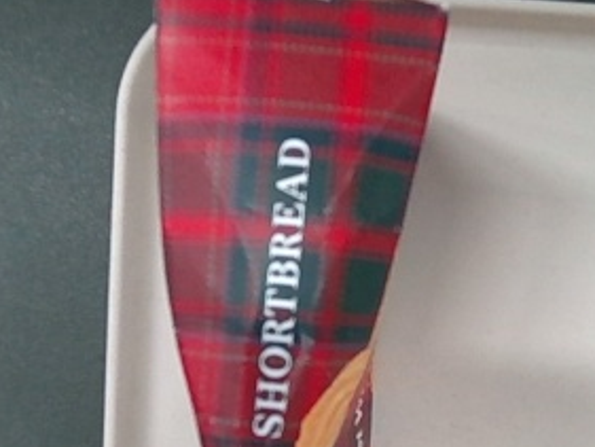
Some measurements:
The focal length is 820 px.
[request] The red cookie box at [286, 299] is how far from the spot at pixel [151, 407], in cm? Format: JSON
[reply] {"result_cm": 11.8}
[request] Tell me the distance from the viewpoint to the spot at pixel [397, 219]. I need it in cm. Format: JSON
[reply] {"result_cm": 11.9}
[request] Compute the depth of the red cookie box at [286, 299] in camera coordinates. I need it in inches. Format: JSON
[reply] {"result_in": 4.5}
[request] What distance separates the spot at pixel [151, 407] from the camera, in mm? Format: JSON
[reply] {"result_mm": 220}
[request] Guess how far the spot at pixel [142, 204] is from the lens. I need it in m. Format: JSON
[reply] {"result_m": 0.223}
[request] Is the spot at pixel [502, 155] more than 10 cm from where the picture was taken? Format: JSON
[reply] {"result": true}
